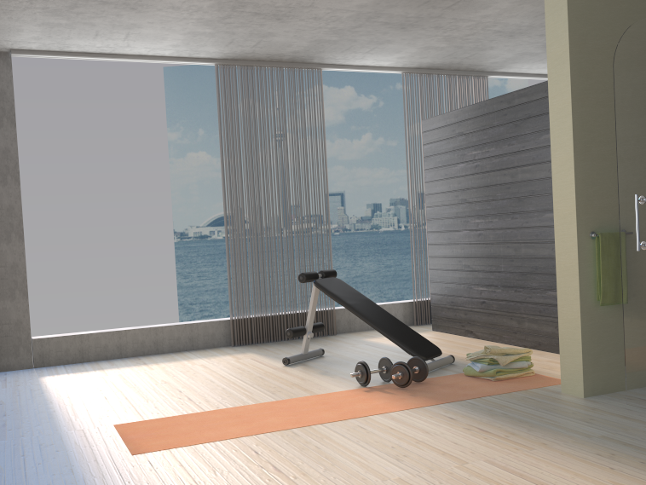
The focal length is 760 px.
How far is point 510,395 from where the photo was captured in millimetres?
4539

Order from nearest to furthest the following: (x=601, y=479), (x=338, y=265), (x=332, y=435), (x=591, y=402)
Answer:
(x=601, y=479)
(x=332, y=435)
(x=591, y=402)
(x=338, y=265)

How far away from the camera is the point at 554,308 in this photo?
590 cm

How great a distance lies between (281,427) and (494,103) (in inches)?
145

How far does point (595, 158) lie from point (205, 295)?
34.7 metres

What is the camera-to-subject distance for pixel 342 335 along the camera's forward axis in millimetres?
7732

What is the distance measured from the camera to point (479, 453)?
3417 mm

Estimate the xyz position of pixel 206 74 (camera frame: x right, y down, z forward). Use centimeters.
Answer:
(-574, -830, 3790)

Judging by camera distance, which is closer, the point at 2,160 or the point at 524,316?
the point at 524,316

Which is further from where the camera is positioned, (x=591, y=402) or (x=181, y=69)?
(x=181, y=69)

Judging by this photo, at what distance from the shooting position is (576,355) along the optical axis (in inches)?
174

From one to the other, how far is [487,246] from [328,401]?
2643 millimetres

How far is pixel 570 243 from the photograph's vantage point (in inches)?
174

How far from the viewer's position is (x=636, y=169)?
13.0ft

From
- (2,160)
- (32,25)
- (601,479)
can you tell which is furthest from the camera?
(2,160)

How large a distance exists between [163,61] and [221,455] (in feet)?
14.9

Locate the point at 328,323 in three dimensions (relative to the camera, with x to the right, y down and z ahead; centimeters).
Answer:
(6, 84, 783)

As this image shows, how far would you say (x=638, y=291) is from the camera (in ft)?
13.0

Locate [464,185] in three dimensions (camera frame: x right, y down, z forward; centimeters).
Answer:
(132, -53, 699)

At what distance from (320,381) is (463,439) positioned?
183cm

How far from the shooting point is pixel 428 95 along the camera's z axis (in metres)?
8.21

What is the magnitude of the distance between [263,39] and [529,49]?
2686 mm

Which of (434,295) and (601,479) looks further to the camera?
(434,295)
